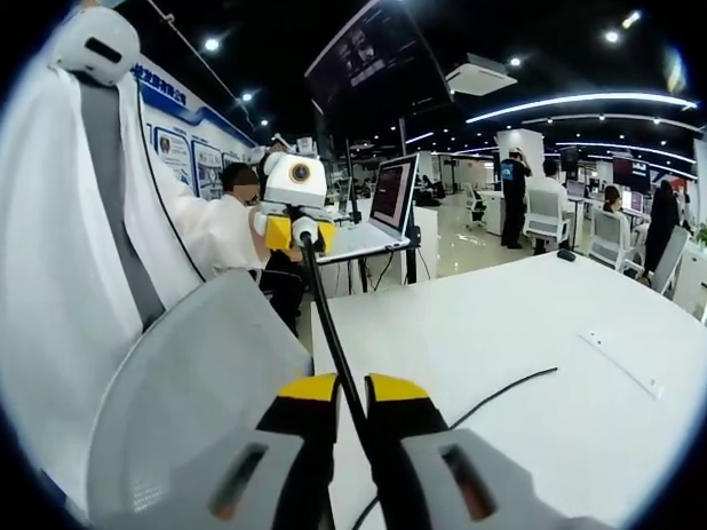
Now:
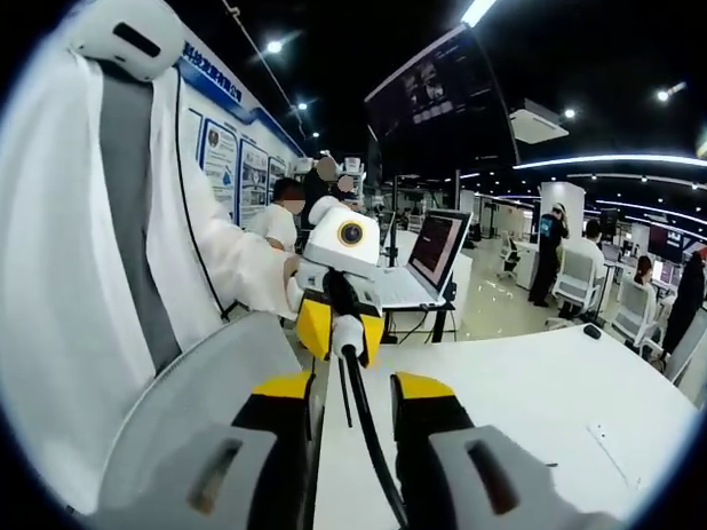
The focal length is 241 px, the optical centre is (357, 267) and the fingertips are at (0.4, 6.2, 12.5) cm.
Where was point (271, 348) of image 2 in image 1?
[248, 302]
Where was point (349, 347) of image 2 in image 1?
[305, 233]
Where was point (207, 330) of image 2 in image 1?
[187, 291]
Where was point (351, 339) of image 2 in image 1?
[307, 228]
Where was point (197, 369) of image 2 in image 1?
[180, 322]
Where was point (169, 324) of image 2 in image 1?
[153, 286]
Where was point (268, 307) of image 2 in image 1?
[240, 261]
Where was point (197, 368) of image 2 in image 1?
[180, 321]
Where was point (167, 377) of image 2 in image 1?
[153, 332]
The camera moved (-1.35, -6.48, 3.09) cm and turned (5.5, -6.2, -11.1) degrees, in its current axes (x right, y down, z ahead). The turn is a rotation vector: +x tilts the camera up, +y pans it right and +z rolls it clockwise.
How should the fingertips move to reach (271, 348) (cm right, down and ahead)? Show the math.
In image 1: (248, 302)
Lens distortion: too large to triangulate
Depth: about 33.9 cm
Right of the camera: about -13.2 cm
Down from the camera: about 12.5 cm
Offset = (right, down, depth) - fingertips = (-13.2, 12.5, 33.9) - (0.4, 6.2, 12.5) = (-13.6, 6.3, 21.4) cm
Between the fingers? no
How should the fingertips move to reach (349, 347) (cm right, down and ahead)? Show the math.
In image 1: (305, 233)
Lens distortion: small
With the camera's turn undone = (305, 233) rotated by (-5.5, 6.2, 11.1) degrees = (337, 250)
Disparity in y = 250 - 347 = -97 px
Pixels from centre = 250 - 267 = -17 px
Depth = (focal length * move down - pixels from centre * move ahead) / disparity = (241 * (-6.48) - (-17) * 3.09) / (-97) = (-1561.68 - (-52.53)) / (-97) = -1509.15 / (-97) = 15.6 cm
Right of the camera: about -0.5 cm
Down from the camera: about 5.4 cm
Offset = (right, down, depth) - fingertips = (-0.5, 5.4, 15.6) - (0.4, 6.2, 12.5) = (-0.9, -0.8, 3.1) cm
Between the fingers? no
